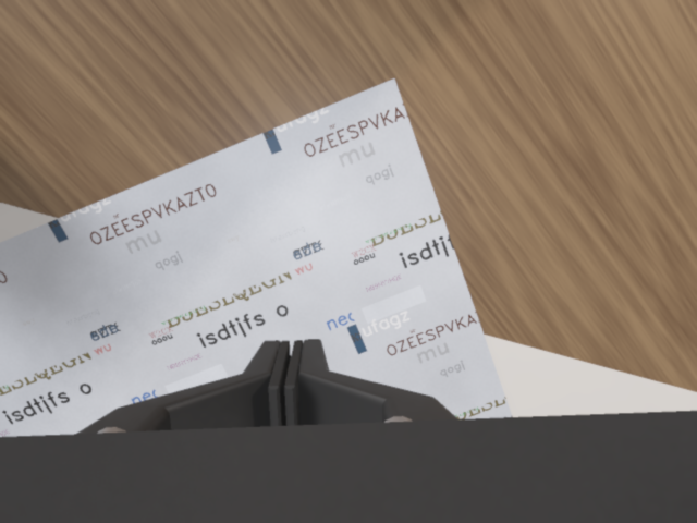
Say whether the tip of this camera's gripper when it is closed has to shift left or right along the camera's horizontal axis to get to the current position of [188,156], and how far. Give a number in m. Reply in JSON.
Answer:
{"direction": "left", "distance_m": 0.047}

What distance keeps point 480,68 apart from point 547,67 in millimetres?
25

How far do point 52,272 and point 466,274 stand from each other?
16.4cm

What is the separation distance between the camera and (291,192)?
0.616 feet

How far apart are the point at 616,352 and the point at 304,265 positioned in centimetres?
14.1

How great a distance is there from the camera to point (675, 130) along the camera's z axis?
0.19 m

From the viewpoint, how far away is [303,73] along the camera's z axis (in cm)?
17.7

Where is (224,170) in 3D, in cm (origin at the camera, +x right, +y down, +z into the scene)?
(-4.6, -3.4, 18.4)

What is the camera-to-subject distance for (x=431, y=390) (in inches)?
8.38

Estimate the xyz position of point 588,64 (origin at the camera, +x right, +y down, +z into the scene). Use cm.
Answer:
(8.9, -7.3, 18.2)

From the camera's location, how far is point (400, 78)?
0.590 feet

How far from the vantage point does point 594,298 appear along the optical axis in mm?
206

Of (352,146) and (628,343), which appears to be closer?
(352,146)

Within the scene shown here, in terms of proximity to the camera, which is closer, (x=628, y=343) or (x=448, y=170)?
(x=448, y=170)

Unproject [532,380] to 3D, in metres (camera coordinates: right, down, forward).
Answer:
(0.080, 0.052, 0.215)

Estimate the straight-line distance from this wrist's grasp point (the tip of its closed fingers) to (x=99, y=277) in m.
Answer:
0.12

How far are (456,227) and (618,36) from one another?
9.0cm

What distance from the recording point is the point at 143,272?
7.58 inches

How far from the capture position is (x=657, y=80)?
18.5 cm

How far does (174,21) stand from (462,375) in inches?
6.97

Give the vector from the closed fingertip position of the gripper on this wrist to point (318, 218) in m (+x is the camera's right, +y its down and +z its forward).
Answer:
(0.000, -0.044, 0.081)

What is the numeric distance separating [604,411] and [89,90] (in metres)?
0.25

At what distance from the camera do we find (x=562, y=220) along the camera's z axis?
0.20m
